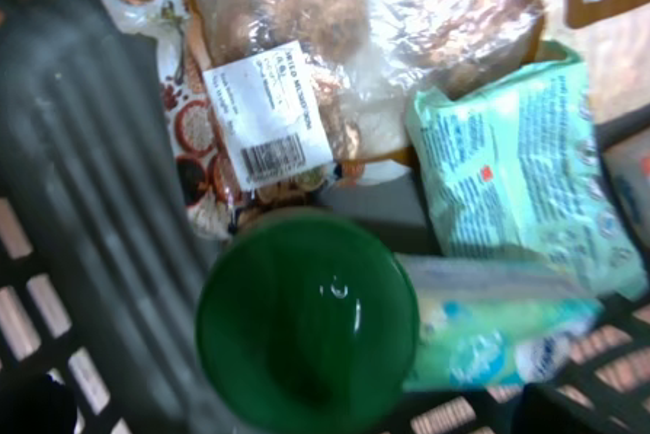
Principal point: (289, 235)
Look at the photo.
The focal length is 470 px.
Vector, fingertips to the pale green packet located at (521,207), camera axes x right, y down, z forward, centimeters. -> 9.9, -4.6, 10.3
